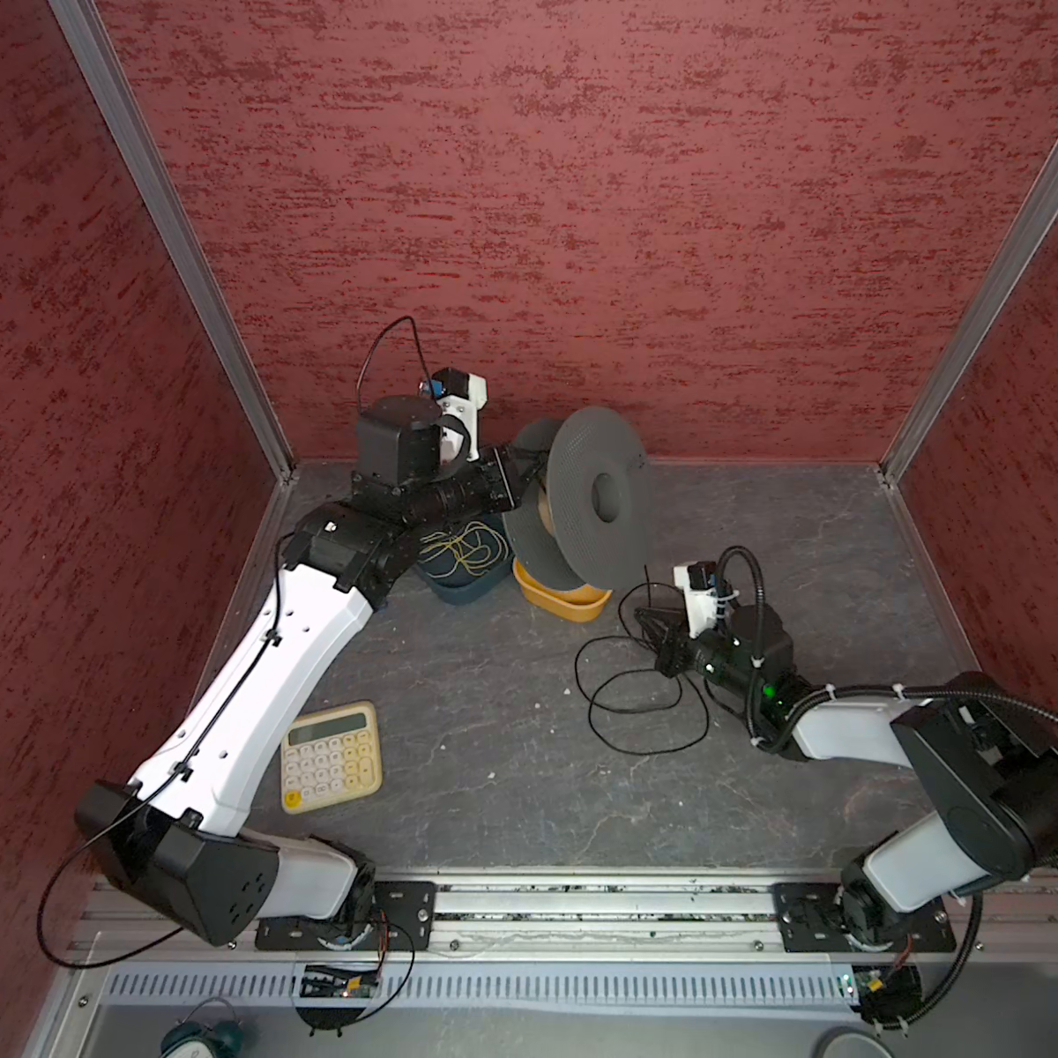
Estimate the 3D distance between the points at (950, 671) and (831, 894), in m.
0.405
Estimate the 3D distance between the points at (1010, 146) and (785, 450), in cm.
56.1
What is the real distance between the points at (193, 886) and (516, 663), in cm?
61.3
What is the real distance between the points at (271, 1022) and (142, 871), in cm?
42.2
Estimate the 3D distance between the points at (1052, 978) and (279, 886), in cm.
89.3
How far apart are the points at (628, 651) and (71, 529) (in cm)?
73.9
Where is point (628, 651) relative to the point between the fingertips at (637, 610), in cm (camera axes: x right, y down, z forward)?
-0.2, 7.8, 10.0
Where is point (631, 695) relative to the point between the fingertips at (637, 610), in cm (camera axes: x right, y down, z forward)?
-0.1, 13.3, 5.6
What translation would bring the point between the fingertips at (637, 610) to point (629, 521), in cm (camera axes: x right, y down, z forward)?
-2.8, -12.3, -16.4
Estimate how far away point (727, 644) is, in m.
0.740
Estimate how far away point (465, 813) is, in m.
0.837
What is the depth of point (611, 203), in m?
0.873
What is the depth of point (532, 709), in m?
0.929
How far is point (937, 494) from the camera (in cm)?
113.9
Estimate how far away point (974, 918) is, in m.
0.714
